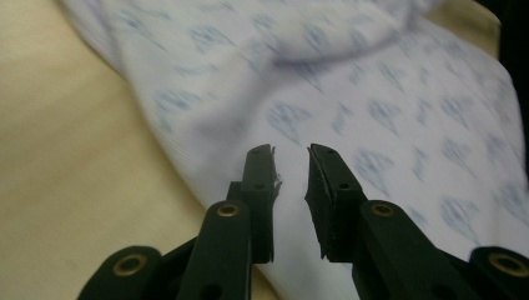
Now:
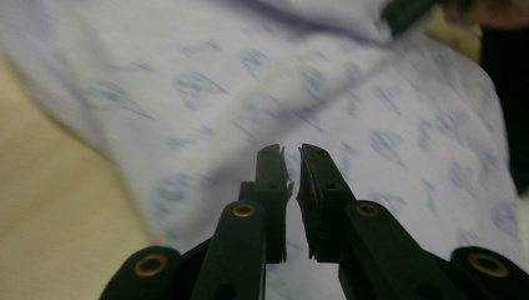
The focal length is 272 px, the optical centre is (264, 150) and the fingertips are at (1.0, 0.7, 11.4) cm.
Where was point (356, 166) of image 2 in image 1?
[349, 125]
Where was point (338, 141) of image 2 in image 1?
[335, 102]
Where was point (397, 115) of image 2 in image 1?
[398, 90]
